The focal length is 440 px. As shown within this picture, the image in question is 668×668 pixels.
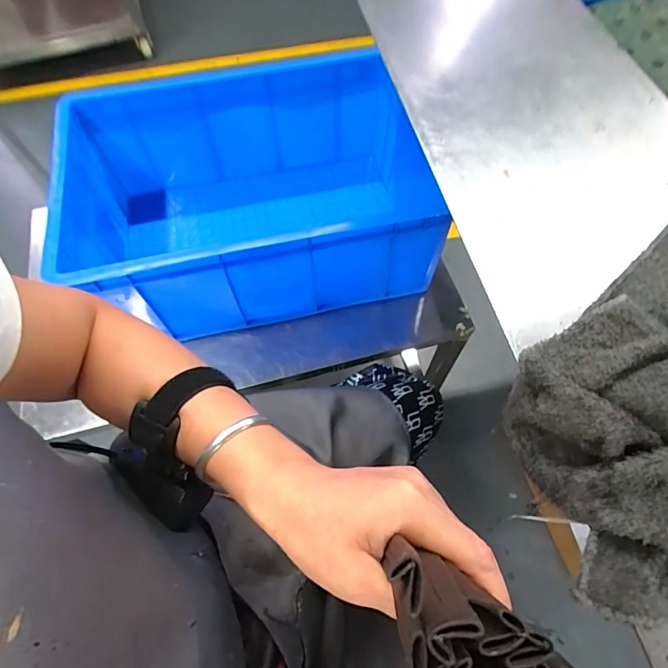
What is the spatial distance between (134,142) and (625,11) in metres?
0.746

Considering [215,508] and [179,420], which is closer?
[179,420]

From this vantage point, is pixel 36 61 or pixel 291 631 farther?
pixel 36 61

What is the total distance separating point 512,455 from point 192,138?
1.024m

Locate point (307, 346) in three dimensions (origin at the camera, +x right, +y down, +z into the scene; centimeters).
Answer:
(-4.4, 2.1, 72.7)

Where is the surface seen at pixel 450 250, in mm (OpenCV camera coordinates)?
(371, -264, 1392)

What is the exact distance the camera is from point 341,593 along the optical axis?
0.203 metres

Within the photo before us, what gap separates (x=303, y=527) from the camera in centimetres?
22.2

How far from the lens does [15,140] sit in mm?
1797

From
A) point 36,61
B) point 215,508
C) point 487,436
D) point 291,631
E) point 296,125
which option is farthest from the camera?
point 36,61

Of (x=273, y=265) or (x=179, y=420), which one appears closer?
(x=179, y=420)

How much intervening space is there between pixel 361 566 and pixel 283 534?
0.050 metres

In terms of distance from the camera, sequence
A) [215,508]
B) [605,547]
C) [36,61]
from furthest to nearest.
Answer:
[36,61]
[215,508]
[605,547]

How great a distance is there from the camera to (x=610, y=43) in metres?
0.394

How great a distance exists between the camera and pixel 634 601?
0.195 metres

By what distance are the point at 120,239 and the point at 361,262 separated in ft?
1.496

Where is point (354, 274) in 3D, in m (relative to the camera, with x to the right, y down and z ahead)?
(0.031, -0.092, 0.676)

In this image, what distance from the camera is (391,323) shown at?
74.7 centimetres

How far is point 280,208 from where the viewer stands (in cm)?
88.7

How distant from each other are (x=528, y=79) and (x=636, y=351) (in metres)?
0.273

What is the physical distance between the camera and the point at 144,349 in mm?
307

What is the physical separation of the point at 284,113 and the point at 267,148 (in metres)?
0.105

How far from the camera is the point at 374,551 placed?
0.204 meters
